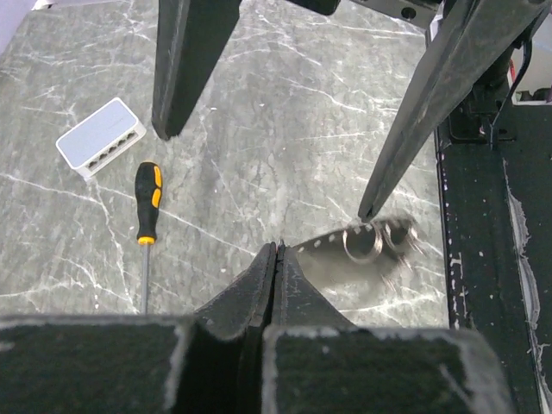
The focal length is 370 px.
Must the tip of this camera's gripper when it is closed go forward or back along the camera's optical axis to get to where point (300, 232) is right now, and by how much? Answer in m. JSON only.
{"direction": "forward", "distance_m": 0.249}

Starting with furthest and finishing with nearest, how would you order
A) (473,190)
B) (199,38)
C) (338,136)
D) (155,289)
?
(338,136) → (155,289) → (473,190) → (199,38)

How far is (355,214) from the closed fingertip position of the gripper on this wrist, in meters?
0.26

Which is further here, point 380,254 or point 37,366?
point 380,254

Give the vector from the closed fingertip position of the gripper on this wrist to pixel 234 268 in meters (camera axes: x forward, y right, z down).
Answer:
(0.247, -0.045, 0.047)

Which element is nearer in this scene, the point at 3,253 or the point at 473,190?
the point at 473,190

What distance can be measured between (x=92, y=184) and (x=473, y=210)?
455mm

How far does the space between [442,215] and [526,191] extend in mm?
85

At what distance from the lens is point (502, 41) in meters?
0.10

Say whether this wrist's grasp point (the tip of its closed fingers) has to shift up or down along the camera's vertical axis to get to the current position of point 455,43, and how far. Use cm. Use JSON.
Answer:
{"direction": "up", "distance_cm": 6.4}

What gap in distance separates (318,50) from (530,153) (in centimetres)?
29.8

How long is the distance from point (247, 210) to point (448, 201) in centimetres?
21.6

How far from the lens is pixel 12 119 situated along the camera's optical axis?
22.93 inches

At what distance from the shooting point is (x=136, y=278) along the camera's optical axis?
41.5 cm

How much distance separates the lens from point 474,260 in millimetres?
346

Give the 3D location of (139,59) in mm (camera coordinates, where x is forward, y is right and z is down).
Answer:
(587, -211, -229)

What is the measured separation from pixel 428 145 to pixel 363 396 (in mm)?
426

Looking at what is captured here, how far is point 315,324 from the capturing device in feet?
0.24

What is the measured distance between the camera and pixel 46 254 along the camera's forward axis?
45.6 centimetres

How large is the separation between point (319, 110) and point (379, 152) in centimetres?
9.7

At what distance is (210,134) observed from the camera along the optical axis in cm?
48.7

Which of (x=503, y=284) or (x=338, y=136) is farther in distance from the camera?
(x=338, y=136)

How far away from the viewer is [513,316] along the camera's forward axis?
1.038ft

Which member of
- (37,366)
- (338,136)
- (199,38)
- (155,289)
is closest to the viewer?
(37,366)

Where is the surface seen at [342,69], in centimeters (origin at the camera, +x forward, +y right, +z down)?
(49.1, 8.9, -18.3)

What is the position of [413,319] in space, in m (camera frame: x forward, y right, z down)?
(0.336, 0.127, 0.104)

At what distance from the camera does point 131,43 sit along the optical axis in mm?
609
